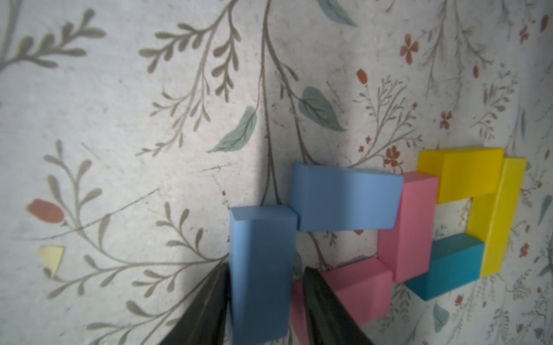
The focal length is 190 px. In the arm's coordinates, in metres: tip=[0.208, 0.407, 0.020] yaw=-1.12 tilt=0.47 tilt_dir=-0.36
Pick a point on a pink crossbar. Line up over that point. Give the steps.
Pink crossbar: at (409, 245)
Going straight down, the gripper lands at: (269, 279)
Gap right in the image ~ 0.088 m
Gap up in the image ~ 0.004 m
Image right, in the arm's axes = (cos(yaw), sin(yaw)) = (cos(-1.12), sin(-1.12)) = (0.436, -0.900)
Image up, in the arm's axes = (-sin(yaw), cos(yaw)) = (0.900, 0.436)
Move = gap right * image right + gap up * image up = 0.088 * (0.436, -0.900) + 0.004 * (0.900, 0.436) = (0.042, -0.077) m
Goal = tip + move = (0.208, 0.407) + (0.042, -0.077) = (0.250, 0.330) m
Distance to move = sqrt(0.042**2 + (-0.077)**2) = 0.088 m
Lined up already (within 0.02 m)? 0.088 >= 0.02, so no
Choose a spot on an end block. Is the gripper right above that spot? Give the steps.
End block: at (263, 235)
Going straight down, the gripper lands at: (269, 279)
Gap right in the image ~ -0.007 m
Gap up in the image ~ 0.025 m
Image right, in the arm's axes = (cos(yaw), sin(yaw)) = (cos(-1.12), sin(-1.12)) = (0.436, -0.900)
Image up, in the arm's axes = (-sin(yaw), cos(yaw)) = (0.900, 0.436)
Move = gap right * image right + gap up * image up = -0.007 * (0.436, -0.900) + 0.025 * (0.900, 0.436) = (0.019, 0.017) m
Goal = tip + move = (0.208, 0.407) + (0.019, 0.017) = (0.227, 0.424) m
Distance to move = sqrt(0.019**2 + 0.017**2) = 0.025 m
Lined up (within 0.02 m)? 0.025 >= 0.02, so no
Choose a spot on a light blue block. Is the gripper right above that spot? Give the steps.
Light blue block: at (344, 200)
Going straight down, the gripper lands at: (269, 279)
Gap right in the image ~ 0.036 m
Gap up in the image ~ 0.036 m
Image right, in the arm's axes = (cos(yaw), sin(yaw)) = (cos(-1.12), sin(-1.12)) = (0.436, -0.900)
Image up, in the arm's axes = (-sin(yaw), cos(yaw)) = (0.900, 0.436)
Move = gap right * image right + gap up * image up = 0.036 * (0.436, -0.900) + 0.036 * (0.900, 0.436) = (0.048, -0.017) m
Goal = tip + move = (0.208, 0.407) + (0.048, -0.017) = (0.256, 0.390) m
Distance to move = sqrt(0.048**2 + (-0.017)**2) = 0.051 m
Lined up (within 0.02 m)? 0.051 >= 0.02, so no
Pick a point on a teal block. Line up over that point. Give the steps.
Teal block: at (449, 269)
Going straight down, the gripper lands at: (269, 279)
Gap right in the image ~ 0.132 m
Gap up in the image ~ -0.021 m (measured in the arm's xy plane; from this camera angle, the point appears above the landing spot)
Image right, in the arm's axes = (cos(yaw), sin(yaw)) = (cos(-1.12), sin(-1.12)) = (0.436, -0.900)
Image up, in the arm's axes = (-sin(yaw), cos(yaw)) = (0.900, 0.436)
Move = gap right * image right + gap up * image up = 0.132 * (0.436, -0.900) + (-0.021) * (0.900, 0.436) = (0.039, -0.128) m
Goal = tip + move = (0.208, 0.407) + (0.039, -0.128) = (0.247, 0.279) m
Distance to move = sqrt(0.039**2 + (-0.128)**2) = 0.134 m
Lined up already (within 0.02 m)? 0.134 >= 0.02, so no
